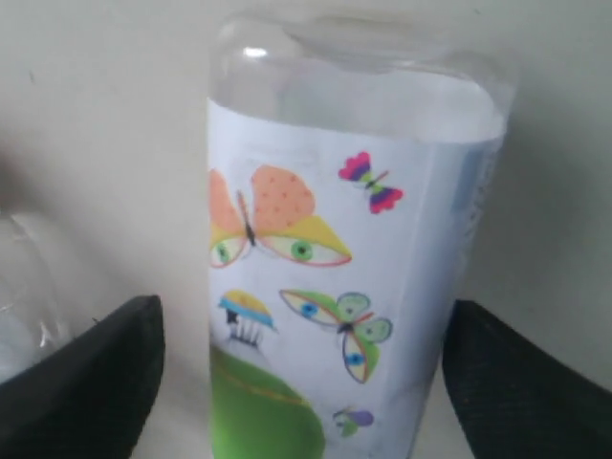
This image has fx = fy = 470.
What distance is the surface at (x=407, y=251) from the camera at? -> 9.3 centimeters.
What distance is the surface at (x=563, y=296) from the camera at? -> 15.6 centimeters.
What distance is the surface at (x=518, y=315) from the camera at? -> 16.2 centimeters.
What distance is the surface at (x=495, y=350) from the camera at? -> 9.3 centimeters.
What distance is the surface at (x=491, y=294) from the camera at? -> 16.0 centimeters.
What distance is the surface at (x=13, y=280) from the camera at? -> 18.3 centimeters.
